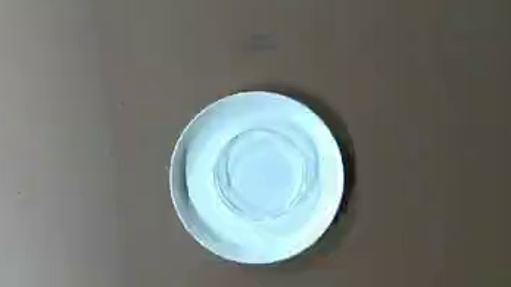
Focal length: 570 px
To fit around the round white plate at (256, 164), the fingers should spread 19 cm.
